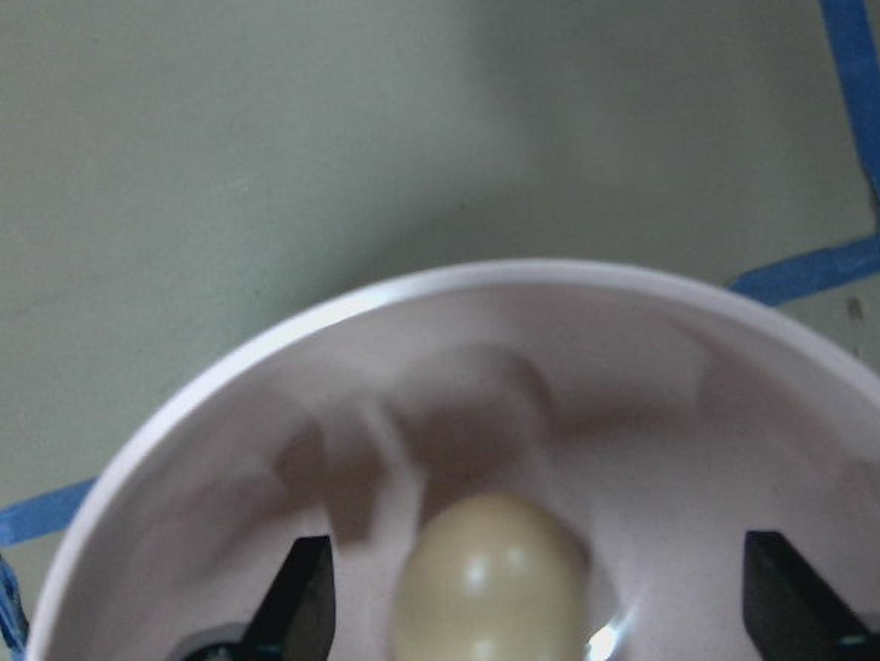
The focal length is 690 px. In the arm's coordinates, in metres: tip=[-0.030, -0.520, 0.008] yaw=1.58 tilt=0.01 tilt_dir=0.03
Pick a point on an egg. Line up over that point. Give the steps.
Egg: at (490, 581)
Spot straight below the gripper: (532, 553)
Gap right in the image ≈ -0.010 m
Gap up in the image ≈ 0.003 m
Image right, in the arm's axes = (cos(yaw), sin(yaw)) = (cos(1.58), sin(1.58)) = (-0.009, 1.000)
Image up, in the arm's axes = (-sin(yaw), cos(yaw)) = (-1.000, -0.009)
Move = gap right × image right + gap up × image up = -0.010 × (-0.009, 1.000) + 0.003 × (-1.000, -0.009) = (-0.003, -0.010) m
New position = tip + move = (-0.030, -0.520) + (-0.003, -0.010) = (-0.033, -0.530) m
Length of the move = √((-0.003)² + (-0.010)²) = 0.010 m
Lined up already (within 0.02 m)? 0.010 < 0.02, so yes
